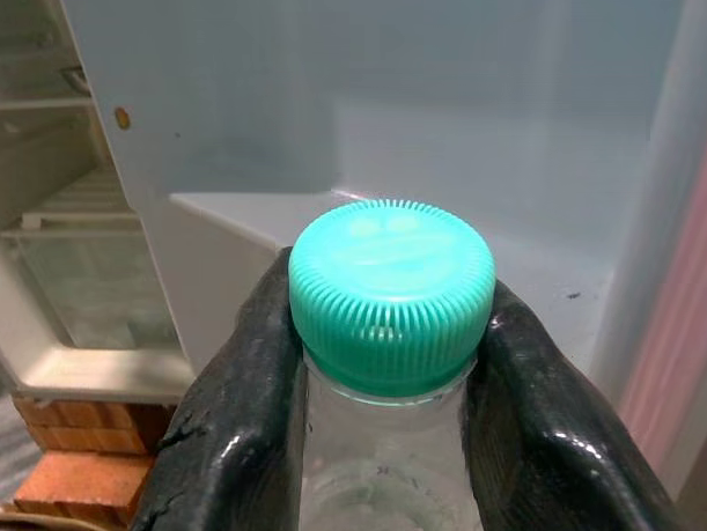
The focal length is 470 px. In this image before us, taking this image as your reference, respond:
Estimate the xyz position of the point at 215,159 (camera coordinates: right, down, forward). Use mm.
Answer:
(-107, -82, 359)

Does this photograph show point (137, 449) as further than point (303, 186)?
Yes

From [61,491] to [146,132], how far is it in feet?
2.40

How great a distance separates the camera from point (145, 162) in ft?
1.14

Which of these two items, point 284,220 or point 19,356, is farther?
point 19,356

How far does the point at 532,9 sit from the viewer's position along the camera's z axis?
0.18m

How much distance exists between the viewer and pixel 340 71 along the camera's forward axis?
10.17 inches

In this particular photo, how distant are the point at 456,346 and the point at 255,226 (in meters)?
0.22

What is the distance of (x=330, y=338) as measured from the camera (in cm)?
6.6

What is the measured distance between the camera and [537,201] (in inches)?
8.27

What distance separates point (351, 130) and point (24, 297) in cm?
70.2

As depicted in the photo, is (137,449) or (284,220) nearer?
(284,220)

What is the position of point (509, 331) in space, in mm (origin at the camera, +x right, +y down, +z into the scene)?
(23, 10, 70)

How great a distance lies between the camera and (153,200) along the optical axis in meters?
0.36

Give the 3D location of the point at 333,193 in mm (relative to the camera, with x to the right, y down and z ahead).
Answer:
(-13, -46, 298)

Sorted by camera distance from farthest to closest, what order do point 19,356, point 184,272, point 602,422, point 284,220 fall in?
1. point 19,356
2. point 184,272
3. point 284,220
4. point 602,422

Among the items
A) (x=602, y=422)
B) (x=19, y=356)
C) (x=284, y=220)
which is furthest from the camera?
(x=19, y=356)

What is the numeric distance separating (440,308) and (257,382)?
2.6 centimetres

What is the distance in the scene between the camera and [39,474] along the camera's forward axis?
2.647ft

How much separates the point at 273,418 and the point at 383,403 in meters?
0.02

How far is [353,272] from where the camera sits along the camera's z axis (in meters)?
0.07

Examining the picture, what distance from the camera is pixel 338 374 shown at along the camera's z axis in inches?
2.73

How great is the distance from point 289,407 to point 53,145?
92.0 cm
